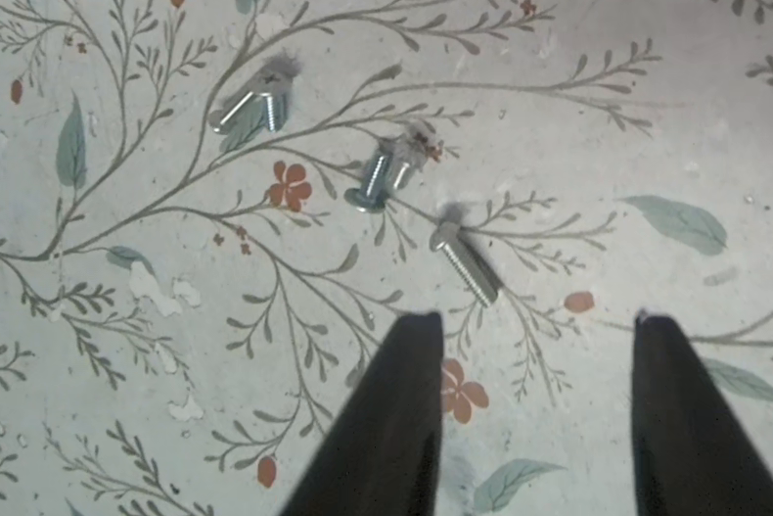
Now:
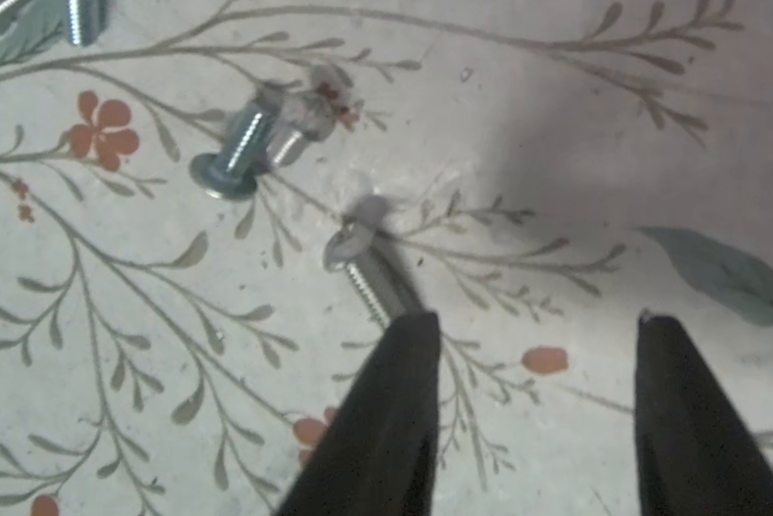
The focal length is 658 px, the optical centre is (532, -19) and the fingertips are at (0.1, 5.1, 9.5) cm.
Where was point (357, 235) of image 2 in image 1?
[449, 231]
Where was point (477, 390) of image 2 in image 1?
[539, 331]
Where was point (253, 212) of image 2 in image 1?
[384, 226]
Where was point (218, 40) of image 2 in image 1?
[354, 116]
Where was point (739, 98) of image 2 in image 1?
[667, 103]
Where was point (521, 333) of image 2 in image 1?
[561, 284]
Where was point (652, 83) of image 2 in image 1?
[613, 102]
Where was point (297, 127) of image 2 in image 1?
[405, 161]
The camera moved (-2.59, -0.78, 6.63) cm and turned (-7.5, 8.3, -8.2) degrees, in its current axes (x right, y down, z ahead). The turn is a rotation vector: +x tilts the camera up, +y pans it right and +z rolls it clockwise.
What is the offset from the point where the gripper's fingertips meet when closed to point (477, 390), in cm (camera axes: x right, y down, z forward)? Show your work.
Same point in image 1: (539, 331)
Lens distortion: small
With the camera's turn undone = (539, 331) rotated by (7.5, -8.3, 8.2) degrees = (404, 222)
Parallax in y = 222 - 390 = -168 px
Pixels from centre = 222 - (-19) = 241 px
Depth = (focal length · move down - pixels from centre · move ahead) / parallax = (658 · (-0.78) - 241 · 6.63) / (-168) = (-513.24 - 1597.83) / (-168) = -2111.07 / (-168) = 12.6 cm
Right of the camera ≈ -1.1 cm
Down from the camera ≈ 7.3 cm
Offset = (right, down, depth) - fingertips = (-1.1, 7.3, 12.6) - (0.1, 5.1, 9.5) = (-1.2, 2.2, 3.1) cm
Would the fingertips close on that exact spot? no
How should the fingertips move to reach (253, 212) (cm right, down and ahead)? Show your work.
Same point in image 1: (384, 226)
Lens distortion: small, but non-square pixels can throw off triangulation
Estimated depth ≈ 12.4 cm
Right of the camera ≈ -5.3 cm
Down from the camera ≈ 4.1 cm
Offset = (right, down, depth) - fingertips = (-5.3, 4.1, 12.4) - (0.1, 5.1, 9.5) = (-5.4, -1.0, 2.9) cm
Would the fingertips close on that exact spot? no
